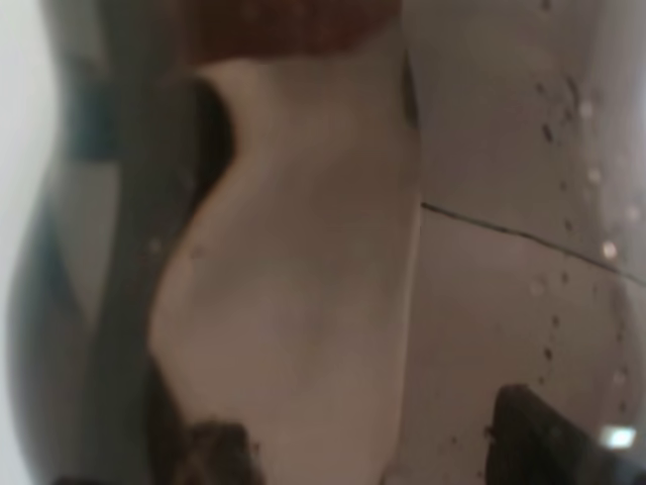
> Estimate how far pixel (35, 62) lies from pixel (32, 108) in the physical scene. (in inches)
Roughly 0.6 inches
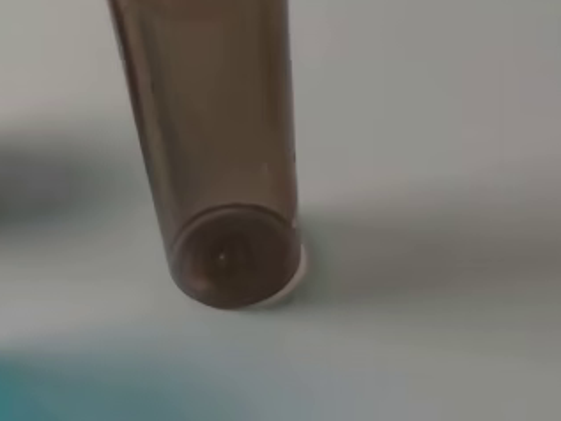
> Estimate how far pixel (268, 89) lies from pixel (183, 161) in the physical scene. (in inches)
Roughly 1.5 inches
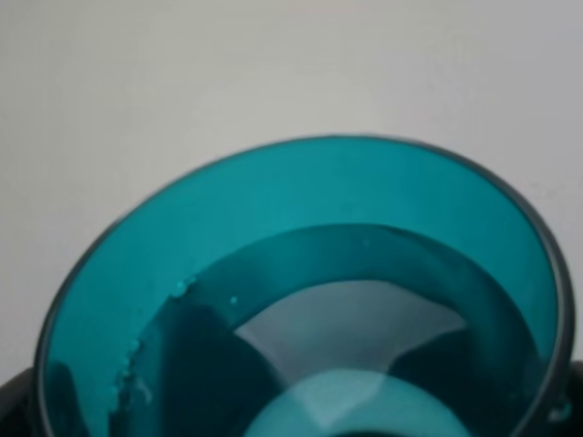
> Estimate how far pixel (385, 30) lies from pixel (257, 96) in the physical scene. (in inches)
Roughly 3.1 inches
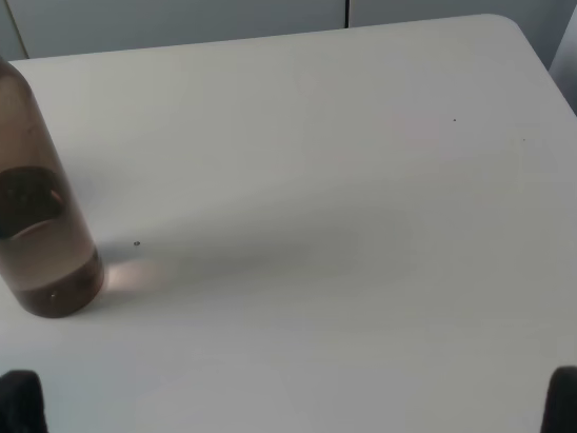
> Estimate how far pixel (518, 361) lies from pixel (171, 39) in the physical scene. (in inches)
Roughly 19.9 inches
